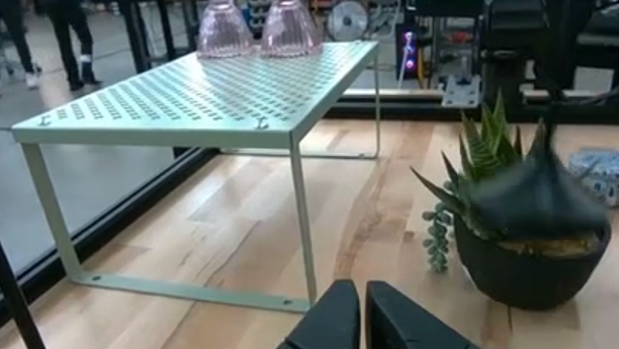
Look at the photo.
Operator: Find the depth of the point at column 514, row 2.
Robot: 62.8 centimetres
Operator: The point at column 116, row 242 to the point at column 277, row 306, how far?
Robot: 20.0 centimetres
Operator: How far do you reckon the point at column 514, row 2 is from the point at column 113, row 273?
Robot: 55.8 centimetres
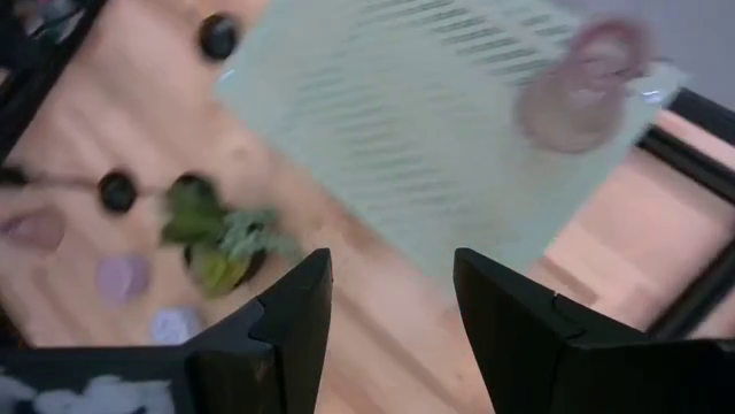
Operator: Find the depth of the point at column 666, row 255.
Robot: 35.3 centimetres
Operator: The point at column 666, row 255 to the point at column 595, row 243, how far?
Robot: 6.1 centimetres
Operator: How far do you reckon the point at column 581, row 292 is from the point at column 249, row 263?
Robot: 35.0 centimetres
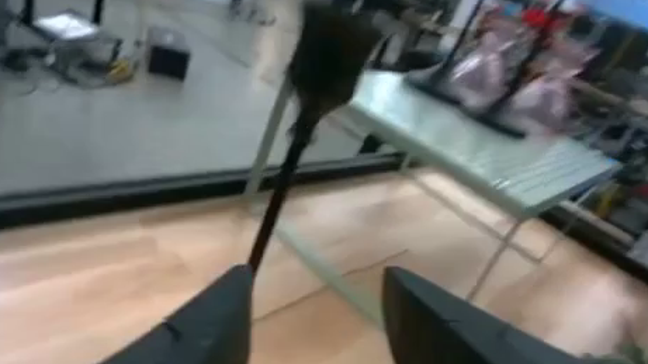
Operator: Find the depth of the point at column 271, row 17.
Robot: 423.0 centimetres
Operator: The point at column 309, row 250 to the point at column 487, row 187, how far?
Robot: 16.9 centimetres
Operator: How far do you reckon the point at column 532, row 99 is from the point at column 271, row 17?
Robot: 404.8 centimetres
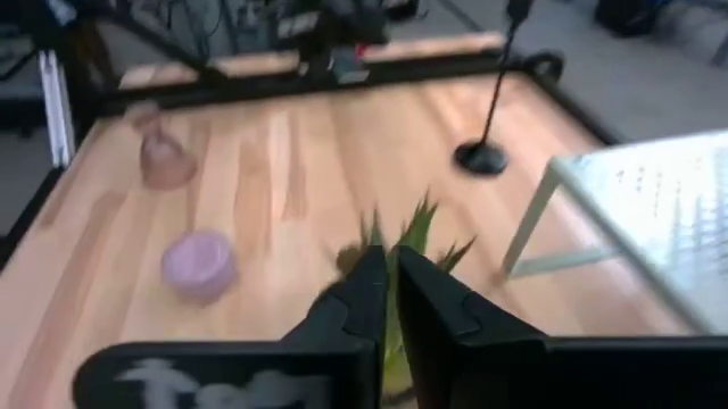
Operator: Find the depth of the point at column 669, row 43.
Robot: 272.4 centimetres
Operator: The point at column 428, row 315 to the point at column 168, row 310, how far?
Robot: 33.7 centimetres
Operator: How far do you reckon the point at column 112, row 114 is from the point at column 535, row 42?
Robot: 299.6 centimetres
